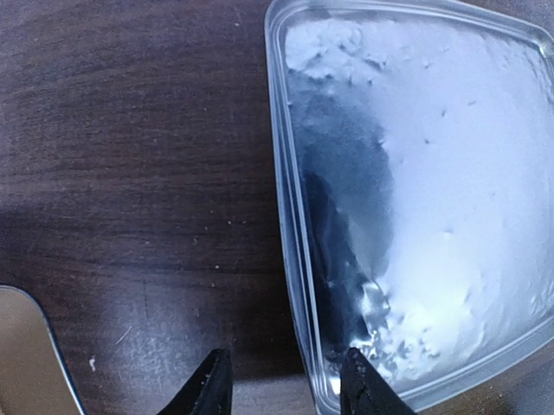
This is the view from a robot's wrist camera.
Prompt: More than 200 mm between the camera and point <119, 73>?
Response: nope

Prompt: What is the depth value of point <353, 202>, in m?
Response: 0.104 m

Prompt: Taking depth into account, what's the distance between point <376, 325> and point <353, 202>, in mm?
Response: 50 mm

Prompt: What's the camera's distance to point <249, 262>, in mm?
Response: 103 mm

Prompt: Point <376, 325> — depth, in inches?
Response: 4.2 in

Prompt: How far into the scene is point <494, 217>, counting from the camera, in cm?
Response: 11.2 cm

